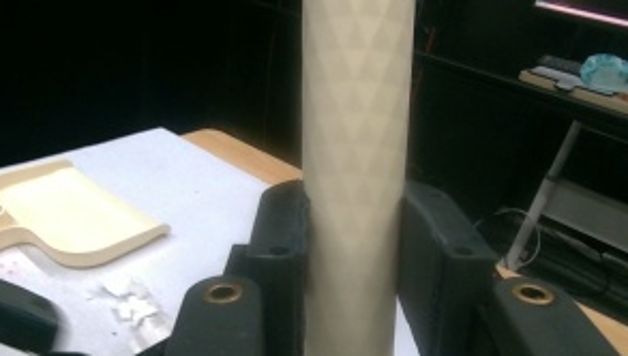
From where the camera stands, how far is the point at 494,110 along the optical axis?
1.69 m

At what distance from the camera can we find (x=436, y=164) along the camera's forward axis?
1928mm

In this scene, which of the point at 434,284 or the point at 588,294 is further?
the point at 588,294

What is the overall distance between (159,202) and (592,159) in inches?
57.33

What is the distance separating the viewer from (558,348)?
5.9 cm

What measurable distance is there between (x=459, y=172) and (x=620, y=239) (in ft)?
1.94

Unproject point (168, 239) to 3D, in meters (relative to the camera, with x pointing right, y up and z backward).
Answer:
(-0.141, -0.059, -0.449)

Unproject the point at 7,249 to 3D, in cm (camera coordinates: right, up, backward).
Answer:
(-26.5, -6.2, -39.7)

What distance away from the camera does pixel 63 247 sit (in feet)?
1.35

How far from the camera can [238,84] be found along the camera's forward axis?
170.7 cm

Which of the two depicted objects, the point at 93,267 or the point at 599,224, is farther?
the point at 599,224

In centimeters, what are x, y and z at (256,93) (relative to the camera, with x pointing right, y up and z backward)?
(-20.8, 30.3, -170.1)

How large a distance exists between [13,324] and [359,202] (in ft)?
0.44

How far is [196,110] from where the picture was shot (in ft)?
5.09

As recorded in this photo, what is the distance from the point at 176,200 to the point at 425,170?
5.208 ft

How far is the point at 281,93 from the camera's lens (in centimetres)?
165.1

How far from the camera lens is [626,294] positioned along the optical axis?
5.448ft

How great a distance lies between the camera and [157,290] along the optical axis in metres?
0.39

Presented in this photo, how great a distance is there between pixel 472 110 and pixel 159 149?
1400 mm

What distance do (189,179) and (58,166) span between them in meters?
0.14

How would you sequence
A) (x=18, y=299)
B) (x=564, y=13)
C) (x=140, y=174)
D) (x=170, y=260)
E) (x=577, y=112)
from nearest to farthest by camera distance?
(x=18, y=299) < (x=170, y=260) < (x=140, y=174) < (x=577, y=112) < (x=564, y=13)

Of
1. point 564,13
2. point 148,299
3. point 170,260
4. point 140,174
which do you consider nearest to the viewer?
point 148,299

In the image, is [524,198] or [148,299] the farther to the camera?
[524,198]
